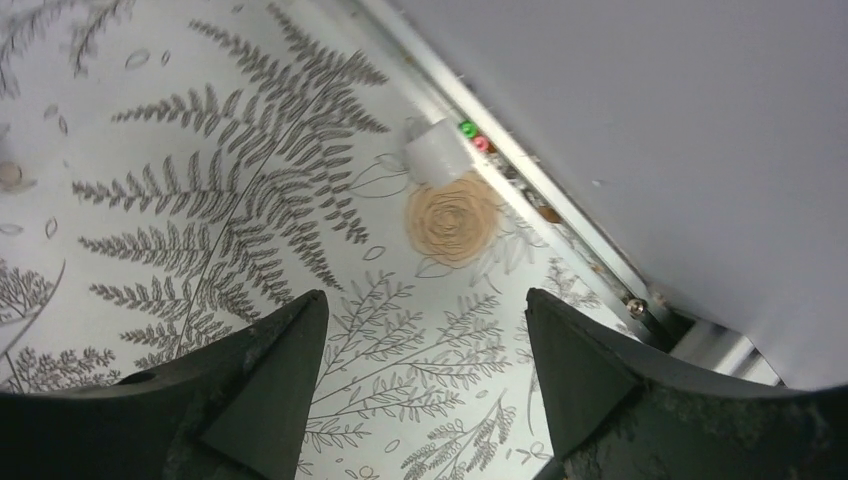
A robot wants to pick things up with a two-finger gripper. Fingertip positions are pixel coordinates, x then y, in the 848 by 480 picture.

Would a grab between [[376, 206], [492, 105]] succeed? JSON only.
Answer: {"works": true}

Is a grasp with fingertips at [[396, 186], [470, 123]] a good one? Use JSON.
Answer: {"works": true}

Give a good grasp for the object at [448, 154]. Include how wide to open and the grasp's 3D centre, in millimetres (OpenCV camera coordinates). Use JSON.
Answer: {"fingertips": [[393, 187], [474, 125]], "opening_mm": 42, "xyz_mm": [3, -36, 174]}

